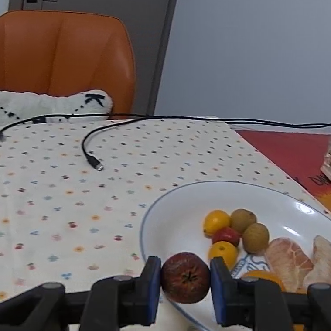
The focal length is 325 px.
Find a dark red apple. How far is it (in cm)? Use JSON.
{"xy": [185, 276], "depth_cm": 13.2}
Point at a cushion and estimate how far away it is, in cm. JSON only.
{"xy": [16, 110], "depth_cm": 67.0}
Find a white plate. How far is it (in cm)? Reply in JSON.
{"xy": [173, 210], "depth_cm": 29.0}
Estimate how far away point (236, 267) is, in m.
0.28
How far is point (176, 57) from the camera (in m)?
1.65
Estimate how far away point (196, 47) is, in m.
1.49
